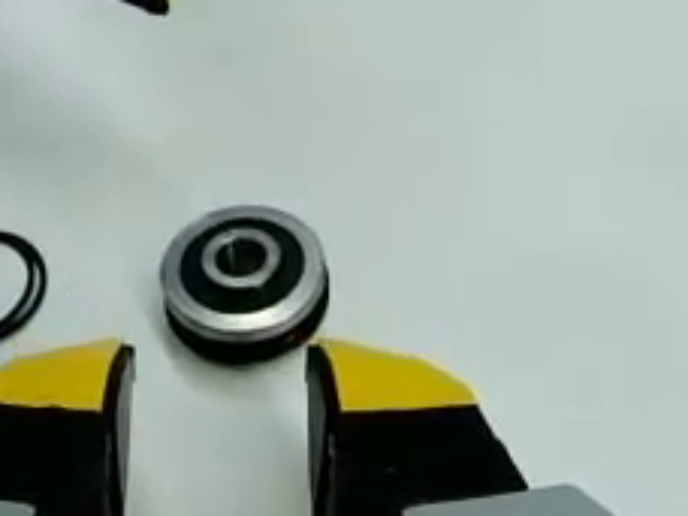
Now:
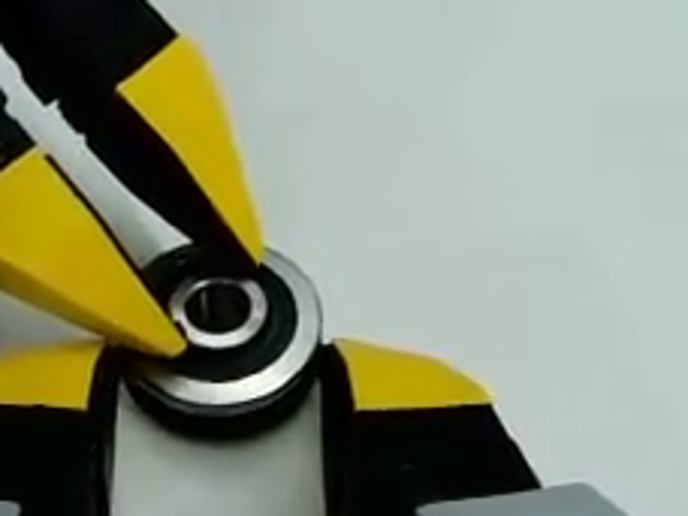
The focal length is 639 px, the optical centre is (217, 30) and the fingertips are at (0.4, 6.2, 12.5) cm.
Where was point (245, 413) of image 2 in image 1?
[263, 339]
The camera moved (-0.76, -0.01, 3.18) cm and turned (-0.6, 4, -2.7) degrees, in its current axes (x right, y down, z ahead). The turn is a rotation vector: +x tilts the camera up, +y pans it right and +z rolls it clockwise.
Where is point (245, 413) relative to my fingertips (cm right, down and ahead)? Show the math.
Match in image 1: (263, 339)
Lens distortion: too large to triangulate
Depth ≈ 10.6 cm
Right of the camera ≈ 0.5 cm
Down from the camera ≈ 7.3 cm
Offset = (right, down, depth) − fingertips = (0.5, 7.3, 10.6) − (0.4, 6.2, 12.5) = (0.1, 1.1, -1.9) cm
Between the fingers? maybe
